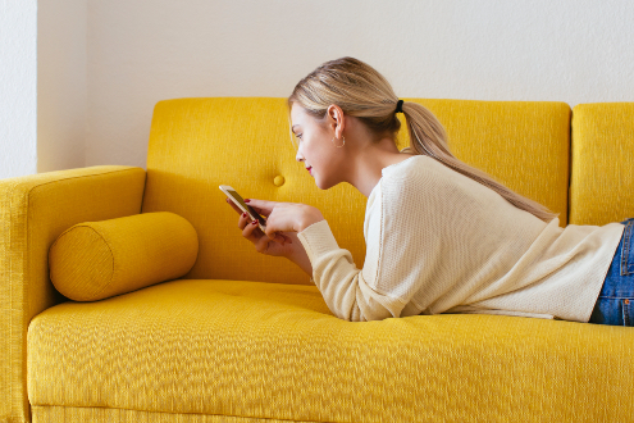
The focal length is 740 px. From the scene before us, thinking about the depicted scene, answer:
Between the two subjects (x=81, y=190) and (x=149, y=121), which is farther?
(x=149, y=121)

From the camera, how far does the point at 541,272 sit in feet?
4.29

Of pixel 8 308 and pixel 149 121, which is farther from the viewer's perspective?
pixel 149 121

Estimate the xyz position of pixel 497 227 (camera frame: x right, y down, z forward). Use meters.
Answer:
(0.32, 0.03, 1.32)

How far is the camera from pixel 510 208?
1374mm

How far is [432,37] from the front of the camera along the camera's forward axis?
2.04 meters

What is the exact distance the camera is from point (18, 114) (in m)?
1.80

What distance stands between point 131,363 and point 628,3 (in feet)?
5.11

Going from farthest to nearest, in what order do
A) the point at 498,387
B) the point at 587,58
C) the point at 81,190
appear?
the point at 587,58
the point at 81,190
the point at 498,387

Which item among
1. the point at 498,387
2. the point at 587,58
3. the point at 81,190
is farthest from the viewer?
the point at 587,58

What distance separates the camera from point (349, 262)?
1372mm

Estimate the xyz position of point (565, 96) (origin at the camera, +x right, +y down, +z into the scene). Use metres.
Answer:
(0.66, -0.31, 2.00)

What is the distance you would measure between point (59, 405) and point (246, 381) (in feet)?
1.13

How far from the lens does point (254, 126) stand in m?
1.87

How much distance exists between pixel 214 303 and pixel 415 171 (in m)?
0.44

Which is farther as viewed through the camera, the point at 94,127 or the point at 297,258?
the point at 94,127

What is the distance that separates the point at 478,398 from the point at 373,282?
261mm

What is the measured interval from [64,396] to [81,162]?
39.7 inches

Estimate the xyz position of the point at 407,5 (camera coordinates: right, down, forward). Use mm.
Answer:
(249, -564, 2048)

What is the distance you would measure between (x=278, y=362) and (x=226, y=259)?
654 mm

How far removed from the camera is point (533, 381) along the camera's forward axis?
1.13 meters

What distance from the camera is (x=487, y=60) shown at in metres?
2.02

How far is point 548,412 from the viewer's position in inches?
44.5
